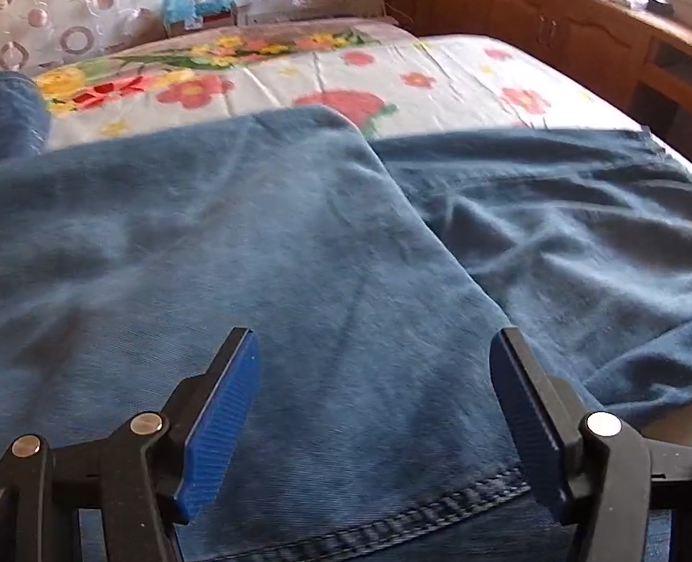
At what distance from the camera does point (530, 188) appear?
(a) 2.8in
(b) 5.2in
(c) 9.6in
(c)
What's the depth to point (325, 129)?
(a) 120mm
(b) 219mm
(b)
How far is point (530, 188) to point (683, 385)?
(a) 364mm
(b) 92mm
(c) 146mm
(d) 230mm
(c)
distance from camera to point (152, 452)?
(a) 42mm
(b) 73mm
(b)
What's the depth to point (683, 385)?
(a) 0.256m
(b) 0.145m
(b)
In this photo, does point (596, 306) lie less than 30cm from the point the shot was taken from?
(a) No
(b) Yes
(b)
